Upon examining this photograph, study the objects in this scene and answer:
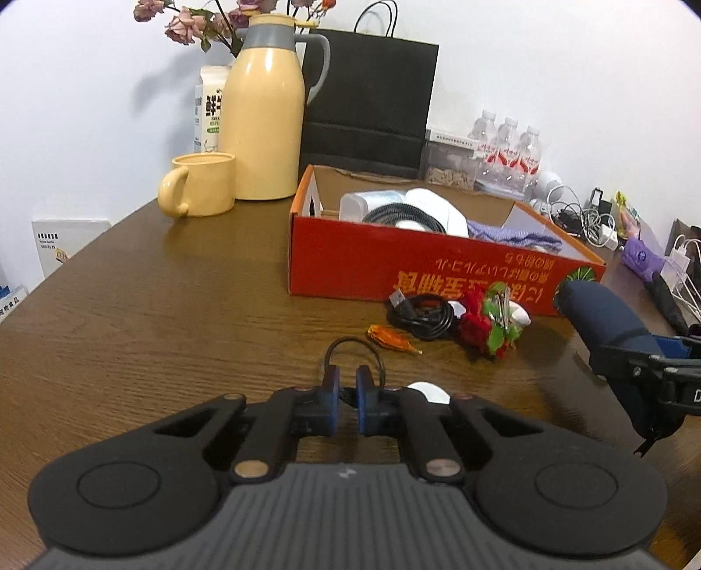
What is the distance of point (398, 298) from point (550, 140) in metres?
0.725

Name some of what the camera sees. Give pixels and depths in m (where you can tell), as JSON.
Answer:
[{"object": "red box", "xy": [377, 263], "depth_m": 0.255}, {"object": "orange wrapper", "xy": [390, 338], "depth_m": 0.224}, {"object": "matching mug", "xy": [200, 184], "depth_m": 0.384}, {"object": "red-and-green bow", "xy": [491, 325], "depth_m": 0.218}, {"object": "white puck", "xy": [430, 391]}, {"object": "black paper bag", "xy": [373, 97], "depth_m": 0.533}]

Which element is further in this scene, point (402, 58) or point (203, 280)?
point (402, 58)

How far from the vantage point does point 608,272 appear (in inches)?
18.92

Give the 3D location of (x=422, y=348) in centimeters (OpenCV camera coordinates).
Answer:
(5.4, 4.1, 23.5)

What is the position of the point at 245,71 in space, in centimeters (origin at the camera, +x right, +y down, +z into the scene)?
(-15.2, -32.5, 38.5)

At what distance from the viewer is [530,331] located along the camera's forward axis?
0.887 feet

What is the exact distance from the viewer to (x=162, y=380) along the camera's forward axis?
0.172 meters

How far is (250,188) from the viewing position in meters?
0.466

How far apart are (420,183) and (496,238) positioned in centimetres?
18.8

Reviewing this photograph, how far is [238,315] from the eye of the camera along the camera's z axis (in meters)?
0.239

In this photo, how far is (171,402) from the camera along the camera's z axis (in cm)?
16.1

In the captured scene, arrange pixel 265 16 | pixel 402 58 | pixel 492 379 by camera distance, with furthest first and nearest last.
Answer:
pixel 402 58 → pixel 265 16 → pixel 492 379

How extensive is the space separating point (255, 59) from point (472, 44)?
0.497 meters

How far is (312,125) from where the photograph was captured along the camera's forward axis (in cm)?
56.1

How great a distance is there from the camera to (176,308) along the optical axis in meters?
0.235

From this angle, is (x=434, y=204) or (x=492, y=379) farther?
(x=434, y=204)

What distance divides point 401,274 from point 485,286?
3.15 inches
